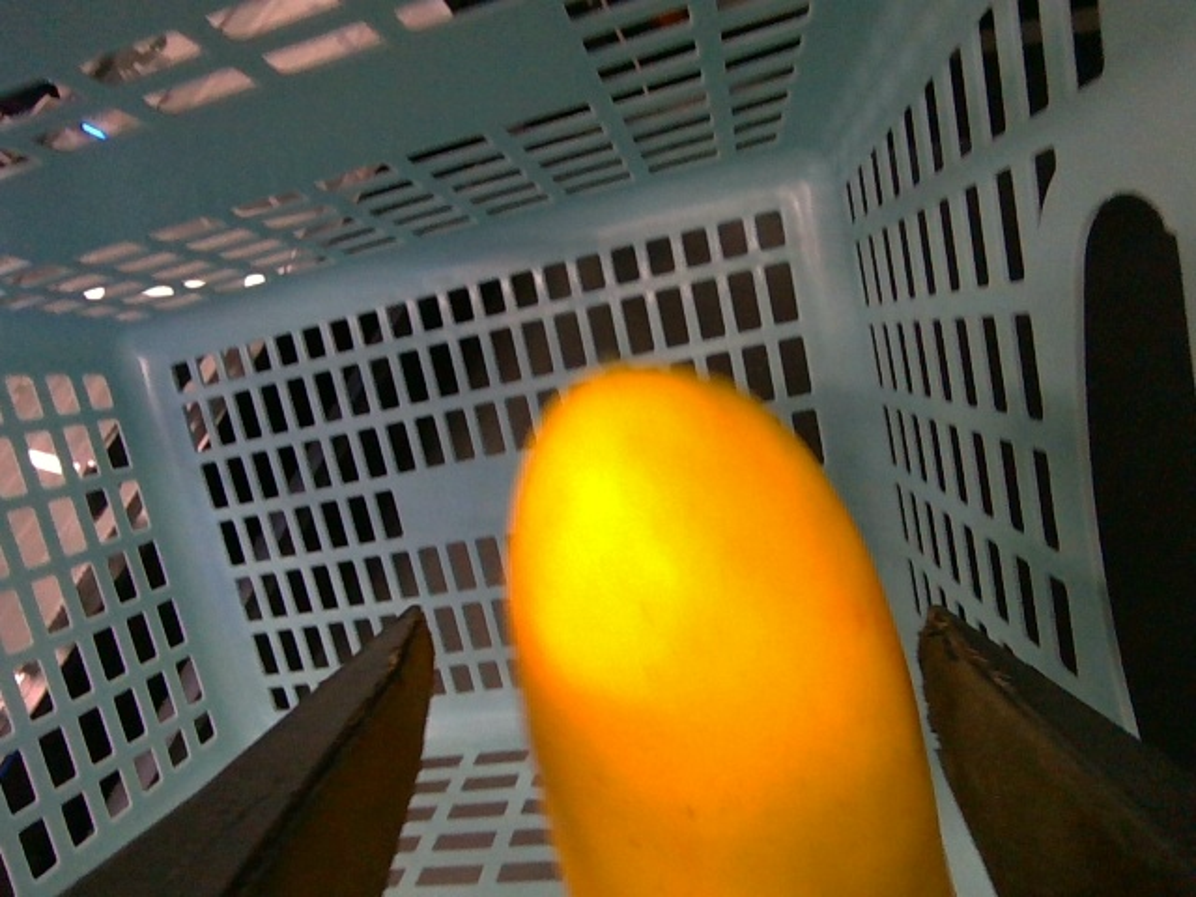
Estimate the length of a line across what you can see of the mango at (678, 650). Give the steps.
Real size: about 4.8 cm
Edge pixels: (517, 684), (889, 608)
Size in pixels = sqrt((889 - 517)^2 + (684 - 608)^2) = 380 px
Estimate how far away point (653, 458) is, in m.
0.09
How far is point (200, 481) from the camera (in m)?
0.34
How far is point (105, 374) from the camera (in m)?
0.31
